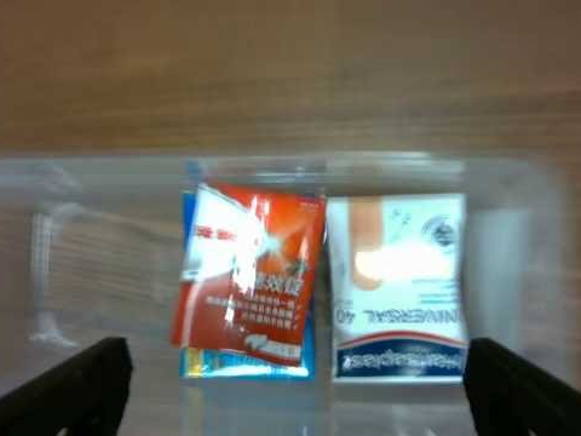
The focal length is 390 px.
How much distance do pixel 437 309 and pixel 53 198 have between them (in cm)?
27.5

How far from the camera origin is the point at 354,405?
26.5 centimetres

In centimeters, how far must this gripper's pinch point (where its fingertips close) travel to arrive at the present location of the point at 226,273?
11.9

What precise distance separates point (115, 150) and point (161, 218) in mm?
62

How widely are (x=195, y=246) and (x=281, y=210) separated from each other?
5.0 cm

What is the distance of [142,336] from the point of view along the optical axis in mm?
280

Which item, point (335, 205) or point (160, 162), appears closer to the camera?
point (335, 205)

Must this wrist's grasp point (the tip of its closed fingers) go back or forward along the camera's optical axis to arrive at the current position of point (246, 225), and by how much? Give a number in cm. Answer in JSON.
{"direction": "forward", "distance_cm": 11.5}

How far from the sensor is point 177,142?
0.28 meters

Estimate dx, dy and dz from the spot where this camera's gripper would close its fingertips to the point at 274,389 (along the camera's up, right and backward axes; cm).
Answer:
(-8.3, -1.1, -17.5)

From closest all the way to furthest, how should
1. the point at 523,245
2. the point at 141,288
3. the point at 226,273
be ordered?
1. the point at 226,273
2. the point at 523,245
3. the point at 141,288

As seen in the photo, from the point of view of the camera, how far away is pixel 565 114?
26.3 cm

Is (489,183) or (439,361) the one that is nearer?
(439,361)

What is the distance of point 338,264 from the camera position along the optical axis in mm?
226

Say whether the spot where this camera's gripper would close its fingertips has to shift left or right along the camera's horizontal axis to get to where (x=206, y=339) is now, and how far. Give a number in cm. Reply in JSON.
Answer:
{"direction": "left", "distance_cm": 4.5}

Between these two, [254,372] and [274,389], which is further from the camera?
[274,389]

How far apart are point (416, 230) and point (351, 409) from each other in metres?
0.13

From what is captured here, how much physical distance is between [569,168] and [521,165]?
3.2 centimetres

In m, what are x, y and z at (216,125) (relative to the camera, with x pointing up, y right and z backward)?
(0.067, -0.053, -0.283)

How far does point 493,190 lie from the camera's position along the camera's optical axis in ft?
0.87

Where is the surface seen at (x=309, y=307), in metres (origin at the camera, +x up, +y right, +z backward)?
(-0.046, 0.010, -0.205)

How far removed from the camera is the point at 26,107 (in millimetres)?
295

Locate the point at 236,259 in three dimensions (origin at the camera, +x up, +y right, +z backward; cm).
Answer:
(-2.2, -2.9, -20.9)

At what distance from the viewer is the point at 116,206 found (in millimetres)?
286

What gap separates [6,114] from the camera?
0.971ft

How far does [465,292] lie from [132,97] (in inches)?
10.73

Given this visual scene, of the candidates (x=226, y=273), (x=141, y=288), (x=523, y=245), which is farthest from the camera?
(x=141, y=288)
